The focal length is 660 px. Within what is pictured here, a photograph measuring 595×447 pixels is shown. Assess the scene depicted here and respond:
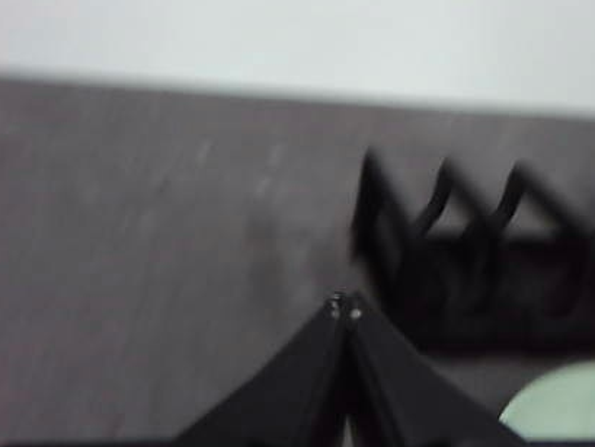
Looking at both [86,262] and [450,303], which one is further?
[86,262]

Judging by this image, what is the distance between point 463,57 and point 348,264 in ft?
1.42

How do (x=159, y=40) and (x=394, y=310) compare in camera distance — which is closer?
(x=394, y=310)

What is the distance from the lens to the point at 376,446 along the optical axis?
92 millimetres

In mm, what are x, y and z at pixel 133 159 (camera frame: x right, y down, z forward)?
(-135, -53, 554)

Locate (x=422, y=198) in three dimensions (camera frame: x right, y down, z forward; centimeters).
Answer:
(10.5, -2.1, 54.6)

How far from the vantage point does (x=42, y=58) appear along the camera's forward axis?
714mm

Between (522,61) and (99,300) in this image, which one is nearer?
(99,300)

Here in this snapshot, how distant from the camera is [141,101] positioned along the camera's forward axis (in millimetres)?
682

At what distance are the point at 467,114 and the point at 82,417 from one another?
0.58m

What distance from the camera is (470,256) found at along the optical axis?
440 mm

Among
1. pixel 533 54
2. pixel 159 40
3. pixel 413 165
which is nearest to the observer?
pixel 413 165

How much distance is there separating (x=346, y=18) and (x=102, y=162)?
33.4cm

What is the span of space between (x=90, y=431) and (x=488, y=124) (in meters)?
0.57

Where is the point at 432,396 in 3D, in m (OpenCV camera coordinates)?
(0.018, 0.023, 0.090)

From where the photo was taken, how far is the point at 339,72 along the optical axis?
2.505 feet

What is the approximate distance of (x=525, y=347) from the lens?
1.208 feet

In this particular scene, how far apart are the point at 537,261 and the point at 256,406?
15.81 inches

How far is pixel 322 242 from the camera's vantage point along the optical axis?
1.528 ft

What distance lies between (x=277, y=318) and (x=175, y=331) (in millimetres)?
57

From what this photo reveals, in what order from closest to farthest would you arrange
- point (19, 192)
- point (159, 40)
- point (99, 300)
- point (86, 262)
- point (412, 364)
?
point (412, 364)
point (99, 300)
point (86, 262)
point (19, 192)
point (159, 40)

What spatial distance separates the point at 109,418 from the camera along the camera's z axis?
0.31 metres

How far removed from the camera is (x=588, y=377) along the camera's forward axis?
323 millimetres
